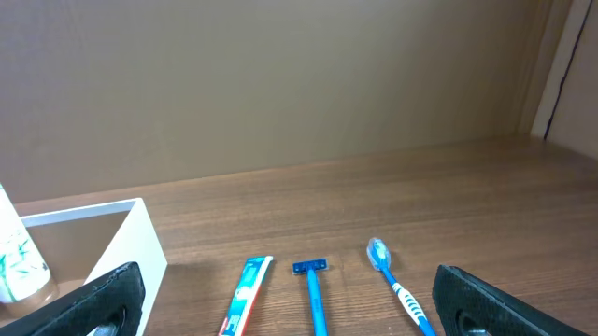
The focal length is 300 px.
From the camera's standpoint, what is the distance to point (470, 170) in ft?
1.736

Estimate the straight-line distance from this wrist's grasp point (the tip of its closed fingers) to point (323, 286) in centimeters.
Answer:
25.8

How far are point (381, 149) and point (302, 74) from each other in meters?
0.229

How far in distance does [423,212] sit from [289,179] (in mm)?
246

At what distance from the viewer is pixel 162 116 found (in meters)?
0.563

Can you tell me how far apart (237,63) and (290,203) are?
262mm

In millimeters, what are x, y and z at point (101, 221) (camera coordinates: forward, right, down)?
(353, -228, 64)

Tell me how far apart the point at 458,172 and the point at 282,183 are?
313 millimetres

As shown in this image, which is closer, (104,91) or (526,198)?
(526,198)

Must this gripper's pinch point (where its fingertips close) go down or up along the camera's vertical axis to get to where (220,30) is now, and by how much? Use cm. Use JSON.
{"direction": "up", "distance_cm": 26.3}

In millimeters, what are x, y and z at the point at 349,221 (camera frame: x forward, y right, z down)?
(434, 77, 78)

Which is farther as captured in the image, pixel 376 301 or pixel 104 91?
pixel 104 91

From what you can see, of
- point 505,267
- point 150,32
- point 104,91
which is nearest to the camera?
point 505,267

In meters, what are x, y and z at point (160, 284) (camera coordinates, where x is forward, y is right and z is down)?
(0.363, -0.164, 0.142)

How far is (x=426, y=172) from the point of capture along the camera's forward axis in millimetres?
543

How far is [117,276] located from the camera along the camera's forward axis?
80mm

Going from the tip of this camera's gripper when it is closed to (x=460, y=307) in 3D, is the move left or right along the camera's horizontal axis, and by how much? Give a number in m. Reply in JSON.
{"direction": "right", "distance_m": 0.045}

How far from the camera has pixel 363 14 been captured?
511mm

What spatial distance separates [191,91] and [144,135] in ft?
0.430

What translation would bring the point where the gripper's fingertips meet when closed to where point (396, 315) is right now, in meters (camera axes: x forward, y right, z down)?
(0.194, 0.097, 0.108)

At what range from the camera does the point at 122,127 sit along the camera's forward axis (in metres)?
0.567

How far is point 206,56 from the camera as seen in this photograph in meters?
0.521

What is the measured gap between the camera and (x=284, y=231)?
1.413 feet

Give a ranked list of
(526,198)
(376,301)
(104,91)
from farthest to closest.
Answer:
1. (104,91)
2. (526,198)
3. (376,301)

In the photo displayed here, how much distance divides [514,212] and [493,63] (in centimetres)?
31.2

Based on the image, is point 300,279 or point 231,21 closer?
point 300,279

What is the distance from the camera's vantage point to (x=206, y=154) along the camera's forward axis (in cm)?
60.5
